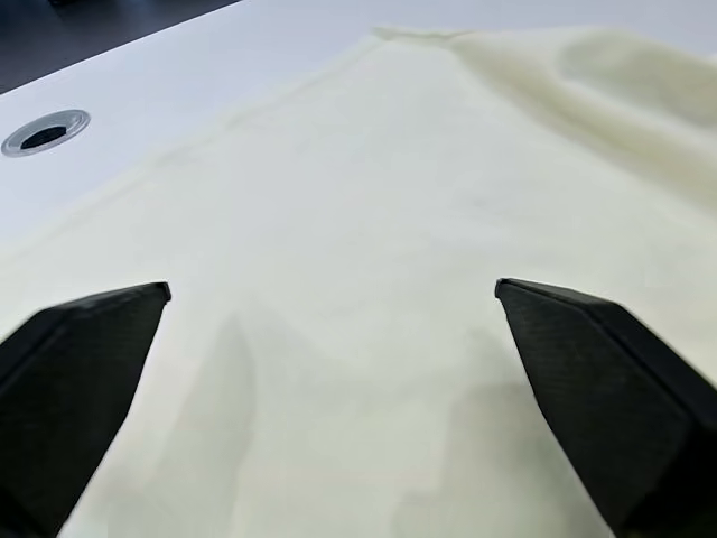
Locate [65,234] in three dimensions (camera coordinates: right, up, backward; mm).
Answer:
(-145, 24, -169)

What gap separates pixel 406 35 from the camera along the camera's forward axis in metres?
0.290

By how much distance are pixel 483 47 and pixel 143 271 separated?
27.3 cm

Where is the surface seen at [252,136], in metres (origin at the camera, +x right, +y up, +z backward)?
(-0.064, 0.092, -0.211)

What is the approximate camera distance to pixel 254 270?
0.474ft

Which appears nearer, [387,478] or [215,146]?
[387,478]

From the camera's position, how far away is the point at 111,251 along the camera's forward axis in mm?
159

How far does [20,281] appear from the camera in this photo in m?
0.152

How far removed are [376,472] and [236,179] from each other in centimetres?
15.8

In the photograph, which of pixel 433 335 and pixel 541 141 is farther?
pixel 541 141

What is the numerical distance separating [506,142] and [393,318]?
13.0cm

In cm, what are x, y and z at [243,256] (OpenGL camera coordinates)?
(-5.0, 1.2, -15.0)

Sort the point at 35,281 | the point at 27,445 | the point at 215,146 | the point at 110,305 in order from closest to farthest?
the point at 27,445
the point at 110,305
the point at 35,281
the point at 215,146

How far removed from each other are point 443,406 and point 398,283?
4.9cm

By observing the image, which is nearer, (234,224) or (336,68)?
(234,224)

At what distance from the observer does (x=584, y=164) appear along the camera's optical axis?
17.3 centimetres

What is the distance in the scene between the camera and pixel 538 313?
79 mm

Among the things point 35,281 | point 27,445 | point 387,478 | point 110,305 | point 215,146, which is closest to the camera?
point 27,445

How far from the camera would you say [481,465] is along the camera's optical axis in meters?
0.097

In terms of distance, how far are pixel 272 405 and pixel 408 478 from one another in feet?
0.156

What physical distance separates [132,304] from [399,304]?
0.085 meters

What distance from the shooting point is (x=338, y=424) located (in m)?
0.107

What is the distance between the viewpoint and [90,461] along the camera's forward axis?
0.068 meters
